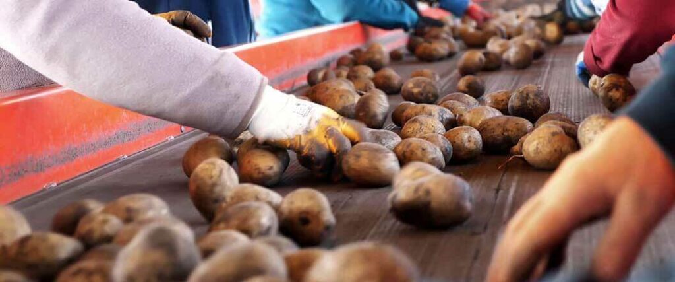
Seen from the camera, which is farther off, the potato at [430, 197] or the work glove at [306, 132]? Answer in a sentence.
Comparing the work glove at [306, 132] and the potato at [430, 197], the more distant object is the work glove.

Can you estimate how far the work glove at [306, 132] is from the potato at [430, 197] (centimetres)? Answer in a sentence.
The distance separating the potato at [430, 197] and the work glove at [306, 132] is roughly 35.0 centimetres.

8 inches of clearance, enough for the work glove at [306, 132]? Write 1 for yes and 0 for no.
1

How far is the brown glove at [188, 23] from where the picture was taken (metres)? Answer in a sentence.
The brown glove at [188, 23] sits 1.918 metres from the camera.

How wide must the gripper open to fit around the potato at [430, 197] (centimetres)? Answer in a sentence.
Width-wise, the potato at [430, 197] comes in at 7.5 centimetres.

